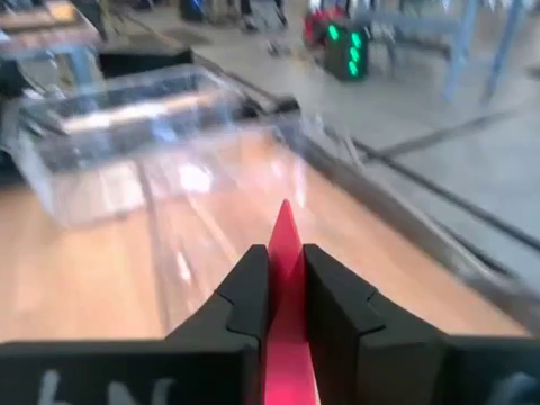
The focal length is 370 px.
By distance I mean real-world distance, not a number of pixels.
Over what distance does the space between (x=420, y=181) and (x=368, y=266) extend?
1.721 m

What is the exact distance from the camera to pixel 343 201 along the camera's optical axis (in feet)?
1.285

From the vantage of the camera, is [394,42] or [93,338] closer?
[93,338]

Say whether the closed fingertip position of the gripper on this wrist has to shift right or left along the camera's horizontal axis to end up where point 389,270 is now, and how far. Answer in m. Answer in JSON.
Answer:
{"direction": "right", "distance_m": 0.096}

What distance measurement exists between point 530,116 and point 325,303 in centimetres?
306.0

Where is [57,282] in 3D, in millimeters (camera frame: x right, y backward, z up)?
(-184, -306, -70)

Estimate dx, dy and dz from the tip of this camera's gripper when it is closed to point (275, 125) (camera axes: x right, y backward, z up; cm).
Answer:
(-0.1, -20.6, 8.4)

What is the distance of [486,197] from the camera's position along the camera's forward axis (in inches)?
69.50

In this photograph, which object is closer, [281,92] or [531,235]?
[531,235]

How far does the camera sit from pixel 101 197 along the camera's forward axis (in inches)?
15.00

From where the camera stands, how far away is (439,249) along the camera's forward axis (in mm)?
326

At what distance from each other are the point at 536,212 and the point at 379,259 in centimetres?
172.3

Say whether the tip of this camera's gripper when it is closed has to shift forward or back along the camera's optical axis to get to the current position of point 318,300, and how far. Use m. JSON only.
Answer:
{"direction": "back", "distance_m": 0.027}

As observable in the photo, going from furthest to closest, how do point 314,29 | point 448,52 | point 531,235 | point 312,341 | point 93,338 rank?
point 314,29, point 448,52, point 531,235, point 93,338, point 312,341

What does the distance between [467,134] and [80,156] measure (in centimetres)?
245.2

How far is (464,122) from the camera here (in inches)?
97.74

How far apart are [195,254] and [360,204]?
0.586ft

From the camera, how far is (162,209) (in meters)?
0.390

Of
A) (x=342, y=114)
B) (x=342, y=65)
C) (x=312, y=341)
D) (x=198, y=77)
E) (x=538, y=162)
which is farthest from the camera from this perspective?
(x=342, y=65)

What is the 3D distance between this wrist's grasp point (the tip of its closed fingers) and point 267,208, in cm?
27.8

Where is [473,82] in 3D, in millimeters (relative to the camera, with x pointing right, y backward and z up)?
(1698, -3104, 1004)

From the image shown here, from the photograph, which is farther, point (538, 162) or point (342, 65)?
point (342, 65)

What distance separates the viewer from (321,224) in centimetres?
36.4

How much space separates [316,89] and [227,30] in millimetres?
2637

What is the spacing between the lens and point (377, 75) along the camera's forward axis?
3324 mm

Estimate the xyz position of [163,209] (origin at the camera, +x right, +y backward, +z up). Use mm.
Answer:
(-116, -390, -8)

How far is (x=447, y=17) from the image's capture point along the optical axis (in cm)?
284.3
